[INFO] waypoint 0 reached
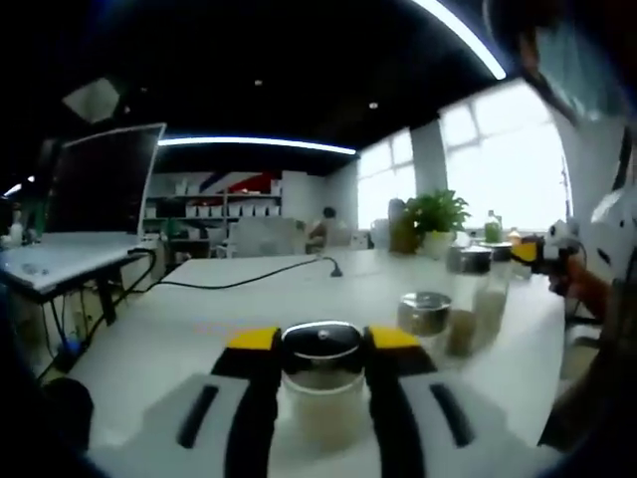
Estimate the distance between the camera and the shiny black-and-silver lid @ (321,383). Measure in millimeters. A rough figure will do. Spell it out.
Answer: eighty-one millimetres
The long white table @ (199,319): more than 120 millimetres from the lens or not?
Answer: yes
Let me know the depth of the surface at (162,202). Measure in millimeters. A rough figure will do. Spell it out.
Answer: three thousand nine hundred five millimetres
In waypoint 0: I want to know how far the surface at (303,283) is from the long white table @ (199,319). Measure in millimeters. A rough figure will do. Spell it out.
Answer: three hundred five millimetres
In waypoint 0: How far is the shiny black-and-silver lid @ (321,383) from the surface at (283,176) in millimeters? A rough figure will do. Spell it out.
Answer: five thousand six hundred sixty-one millimetres
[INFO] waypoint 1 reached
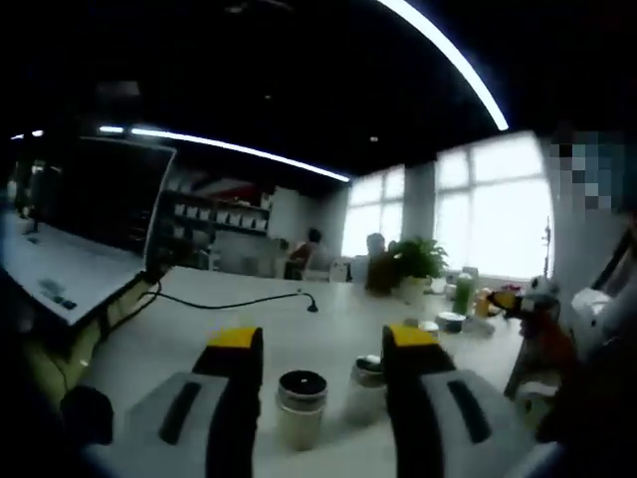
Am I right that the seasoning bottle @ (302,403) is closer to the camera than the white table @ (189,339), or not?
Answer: yes
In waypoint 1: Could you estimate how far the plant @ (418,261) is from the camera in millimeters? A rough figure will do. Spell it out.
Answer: one thousand thirty-one millimetres
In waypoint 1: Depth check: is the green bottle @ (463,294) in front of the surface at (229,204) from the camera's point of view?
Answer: yes
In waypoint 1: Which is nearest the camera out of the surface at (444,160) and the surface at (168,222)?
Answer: the surface at (444,160)
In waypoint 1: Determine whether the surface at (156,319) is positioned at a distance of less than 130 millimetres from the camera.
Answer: no
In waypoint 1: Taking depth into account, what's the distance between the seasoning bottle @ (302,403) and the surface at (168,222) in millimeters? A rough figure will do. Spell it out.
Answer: five thousand three hundred twenty-three millimetres
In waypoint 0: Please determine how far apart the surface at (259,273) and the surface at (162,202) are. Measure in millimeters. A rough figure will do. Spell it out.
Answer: five thousand twelve millimetres
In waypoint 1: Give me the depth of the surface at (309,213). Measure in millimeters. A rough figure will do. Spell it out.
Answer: five thousand nine hundred forty-two millimetres
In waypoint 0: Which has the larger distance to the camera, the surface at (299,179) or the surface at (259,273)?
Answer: the surface at (299,179)
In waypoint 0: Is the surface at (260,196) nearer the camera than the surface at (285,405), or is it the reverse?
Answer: the surface at (285,405)
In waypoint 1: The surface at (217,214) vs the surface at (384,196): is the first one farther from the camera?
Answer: yes
